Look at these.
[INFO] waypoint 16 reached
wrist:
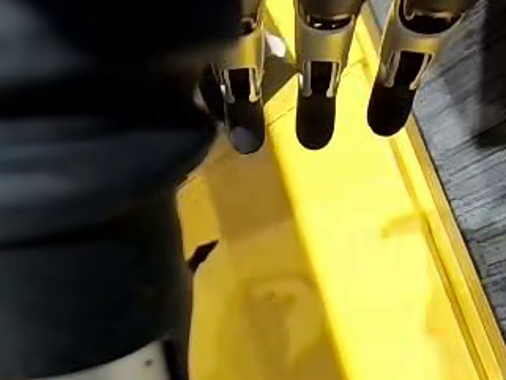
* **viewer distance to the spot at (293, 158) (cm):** 49
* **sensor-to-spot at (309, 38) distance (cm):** 13
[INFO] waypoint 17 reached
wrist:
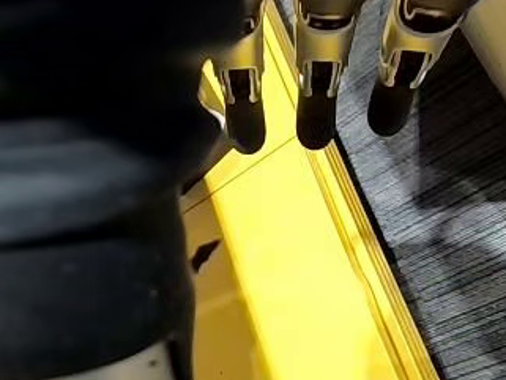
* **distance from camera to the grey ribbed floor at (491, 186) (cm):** 56
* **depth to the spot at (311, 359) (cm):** 43
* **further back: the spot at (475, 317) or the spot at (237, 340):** spot at (475, 317)
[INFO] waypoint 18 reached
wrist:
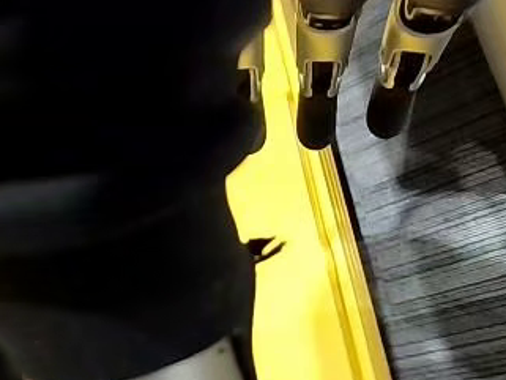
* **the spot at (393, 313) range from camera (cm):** 59
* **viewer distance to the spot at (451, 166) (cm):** 58
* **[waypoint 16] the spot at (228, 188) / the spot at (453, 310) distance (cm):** 25
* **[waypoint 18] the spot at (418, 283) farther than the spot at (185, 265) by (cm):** 52
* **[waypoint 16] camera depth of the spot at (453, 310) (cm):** 40
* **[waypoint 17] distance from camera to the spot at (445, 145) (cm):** 59
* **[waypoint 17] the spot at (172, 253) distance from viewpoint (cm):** 7
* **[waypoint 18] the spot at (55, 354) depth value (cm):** 6
